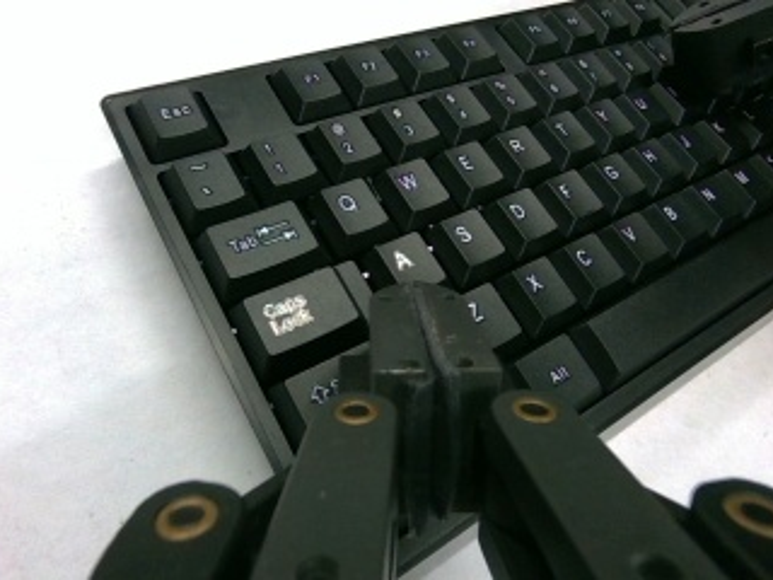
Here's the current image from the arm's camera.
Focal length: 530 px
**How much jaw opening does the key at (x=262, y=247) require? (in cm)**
1.8

